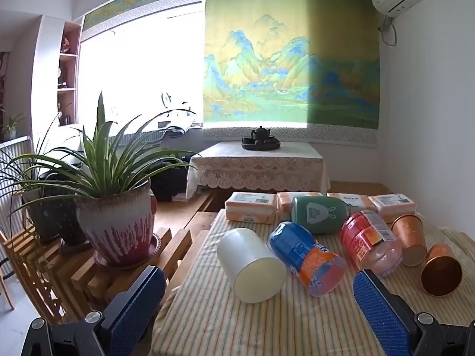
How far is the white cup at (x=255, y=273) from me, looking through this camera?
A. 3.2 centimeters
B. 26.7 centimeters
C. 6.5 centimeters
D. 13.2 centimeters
B.
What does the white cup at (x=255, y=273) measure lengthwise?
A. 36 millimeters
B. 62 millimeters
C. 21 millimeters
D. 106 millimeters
D.
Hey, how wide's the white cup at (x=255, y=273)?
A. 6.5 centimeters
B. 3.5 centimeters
A.
